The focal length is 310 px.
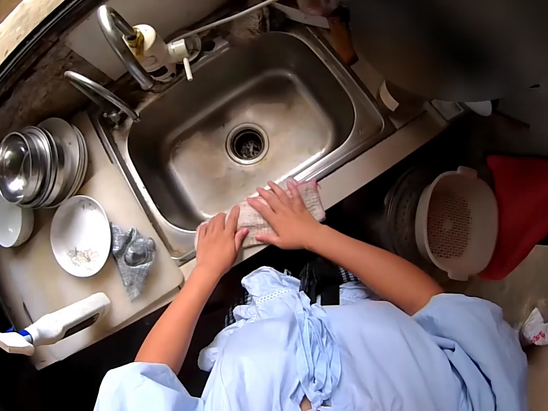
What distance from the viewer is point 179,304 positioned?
0.41m

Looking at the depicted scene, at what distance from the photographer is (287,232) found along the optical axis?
20.52 inches

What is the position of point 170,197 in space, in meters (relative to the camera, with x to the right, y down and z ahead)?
(-0.264, -0.023, 0.752)

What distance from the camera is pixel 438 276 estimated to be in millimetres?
644

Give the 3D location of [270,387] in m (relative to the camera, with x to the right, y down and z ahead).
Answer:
(0.003, 0.147, 0.218)

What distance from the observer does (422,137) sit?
0.58m

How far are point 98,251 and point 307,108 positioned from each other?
0.61 meters

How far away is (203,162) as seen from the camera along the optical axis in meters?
0.77

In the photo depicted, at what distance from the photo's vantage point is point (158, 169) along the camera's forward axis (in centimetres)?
76.1

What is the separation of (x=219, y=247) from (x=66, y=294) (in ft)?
1.32

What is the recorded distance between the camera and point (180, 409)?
0.713ft

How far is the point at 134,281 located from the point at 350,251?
0.40m

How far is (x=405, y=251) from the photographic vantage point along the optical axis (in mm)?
620

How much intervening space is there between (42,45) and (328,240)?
612 millimetres

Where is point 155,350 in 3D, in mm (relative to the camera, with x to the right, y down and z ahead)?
(-160, 203, 370)

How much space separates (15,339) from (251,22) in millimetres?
713

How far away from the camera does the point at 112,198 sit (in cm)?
56.6

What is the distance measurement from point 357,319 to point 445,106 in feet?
1.50
